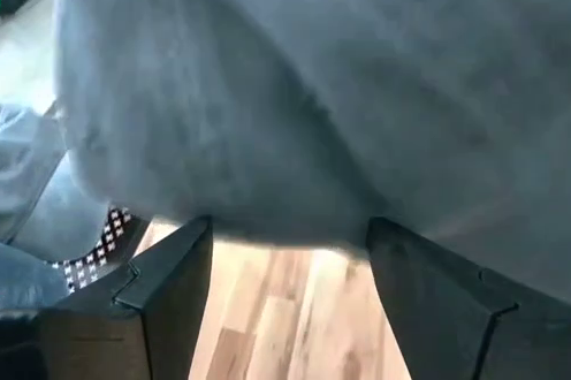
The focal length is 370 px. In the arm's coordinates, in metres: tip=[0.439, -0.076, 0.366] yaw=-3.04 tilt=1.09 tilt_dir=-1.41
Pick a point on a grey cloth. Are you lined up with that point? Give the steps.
Grey cloth: pixel (348, 103)
Going straight down, the gripper lands at: (291, 240)
Error right in the image: about 0.017 m
Error up in the image: about 0.014 m
Image right, in the arm's axes = (cos(yaw), sin(yaw)) = (cos(-3.04), sin(-3.04)) = (-0.995, -0.101)
Image up, in the arm's axes = (-sin(yaw), cos(yaw)) = (0.101, -0.995)
Move = error right * image right + error up * image up = 0.017 * (-0.995, -0.101) + 0.014 * (0.101, -0.995) = (-0.016, -0.016) m
New position = tip + move = (0.439, -0.076) + (-0.016, -0.016) = (0.423, -0.092) m
Distance to move = sqrt((-0.016)^2 + (-0.016)^2) = 0.023 m
Lined up (within 0.02 m)? 0.023 >= 0.02, so no
